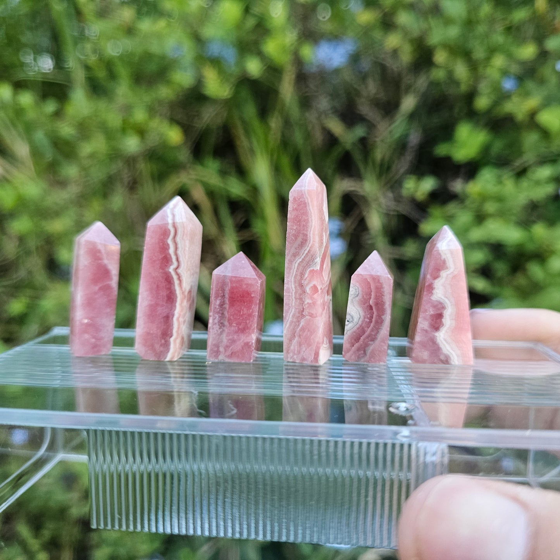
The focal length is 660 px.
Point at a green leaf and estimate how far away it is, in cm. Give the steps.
Location: (465, 143)
Opposite edges: (438, 155), (488, 131)
Size in pixels = √((488 - 438)² + (155 - 131)²) = 55 px
True size ≈ 3.5 cm
Distance = focal length · true size / size in pixels = 660 · 3.5 / 55 = 42.0 cm
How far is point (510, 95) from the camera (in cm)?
41.2
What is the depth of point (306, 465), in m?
0.272
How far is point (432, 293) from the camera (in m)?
0.291
